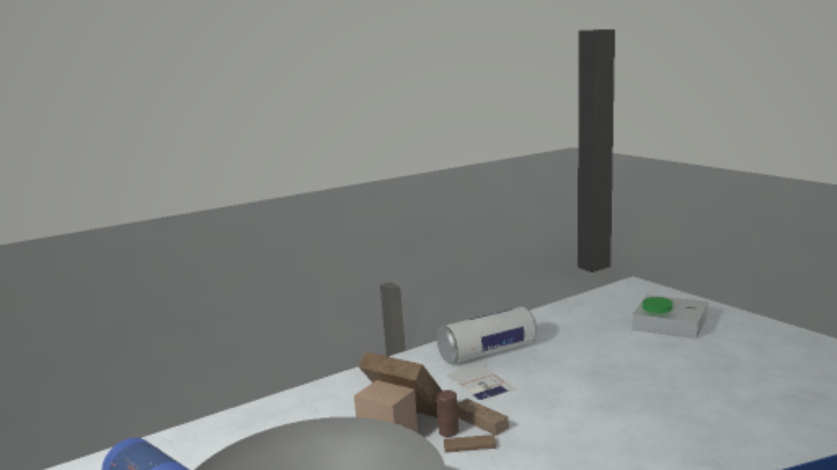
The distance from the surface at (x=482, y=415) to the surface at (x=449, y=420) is 1.6 inches.
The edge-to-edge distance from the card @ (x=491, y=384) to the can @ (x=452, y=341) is 0.5 inches.
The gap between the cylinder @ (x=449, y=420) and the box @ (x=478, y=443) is 0.5 inches.
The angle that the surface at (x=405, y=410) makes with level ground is 89°.
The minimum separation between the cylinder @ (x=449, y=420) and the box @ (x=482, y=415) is 0.7 inches.
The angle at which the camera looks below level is 15°.
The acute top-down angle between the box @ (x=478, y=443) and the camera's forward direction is 90°.
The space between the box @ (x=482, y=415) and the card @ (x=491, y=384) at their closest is 1.1 inches.
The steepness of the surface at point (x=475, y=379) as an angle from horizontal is 0°.
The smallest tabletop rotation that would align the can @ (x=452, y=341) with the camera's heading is 66°.
